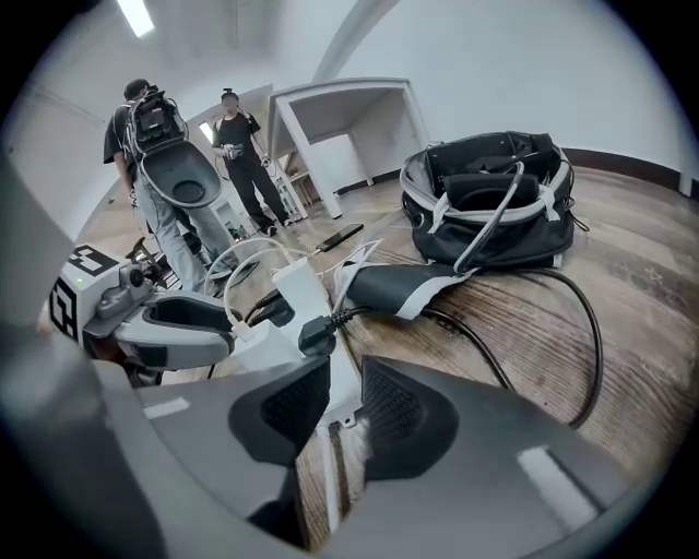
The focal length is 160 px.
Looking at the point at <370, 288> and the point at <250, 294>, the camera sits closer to the point at <370, 288>.
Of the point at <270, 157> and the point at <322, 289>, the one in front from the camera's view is the point at <322, 289>.
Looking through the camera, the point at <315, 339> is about 14.8 cm away.
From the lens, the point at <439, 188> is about 43.9 cm away.
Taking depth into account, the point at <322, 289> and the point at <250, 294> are 38.7 cm apart.
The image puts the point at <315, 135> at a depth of 137.2 cm.
